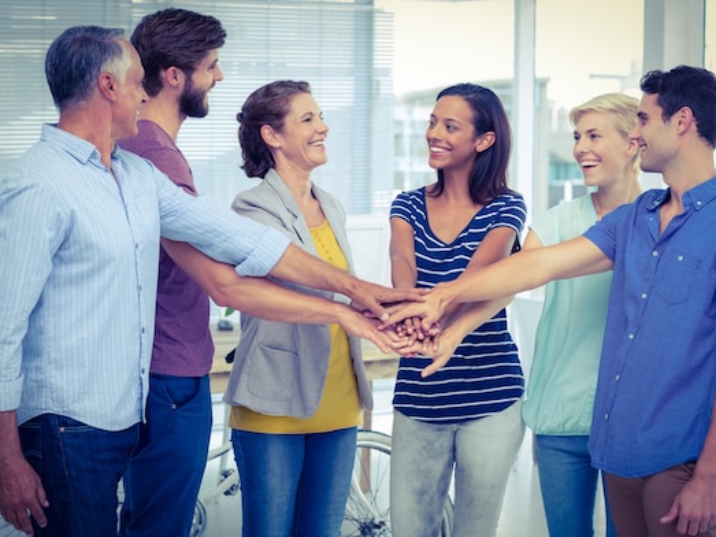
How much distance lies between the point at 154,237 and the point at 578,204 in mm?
1047

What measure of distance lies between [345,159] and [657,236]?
506 cm

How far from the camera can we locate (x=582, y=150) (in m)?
2.71

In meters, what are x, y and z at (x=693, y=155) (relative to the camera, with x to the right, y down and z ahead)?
(0.65, -0.22, 2.27)

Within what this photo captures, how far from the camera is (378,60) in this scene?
24.1 ft

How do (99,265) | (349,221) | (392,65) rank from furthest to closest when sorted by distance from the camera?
(392,65) > (349,221) > (99,265)

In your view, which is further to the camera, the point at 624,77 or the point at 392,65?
the point at 392,65

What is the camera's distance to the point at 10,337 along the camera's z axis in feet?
6.46

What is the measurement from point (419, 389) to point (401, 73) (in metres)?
4.97

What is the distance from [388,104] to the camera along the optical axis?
738cm

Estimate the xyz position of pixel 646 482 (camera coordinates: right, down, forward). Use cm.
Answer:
(56, 42, 225)

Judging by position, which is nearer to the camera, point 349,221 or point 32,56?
point 349,221

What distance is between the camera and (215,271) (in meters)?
2.48

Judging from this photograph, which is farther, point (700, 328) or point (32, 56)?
point (32, 56)

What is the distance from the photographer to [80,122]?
212cm

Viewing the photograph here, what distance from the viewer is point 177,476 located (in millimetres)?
2630

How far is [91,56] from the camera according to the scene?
6.91 feet

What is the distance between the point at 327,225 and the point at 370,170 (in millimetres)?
4583

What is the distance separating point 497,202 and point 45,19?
4444 mm

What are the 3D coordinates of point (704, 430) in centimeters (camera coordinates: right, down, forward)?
(66, 31, 221)

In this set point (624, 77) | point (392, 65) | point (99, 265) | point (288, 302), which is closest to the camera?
point (99, 265)

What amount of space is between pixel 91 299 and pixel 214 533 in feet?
9.00

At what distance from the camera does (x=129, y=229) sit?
2.11m
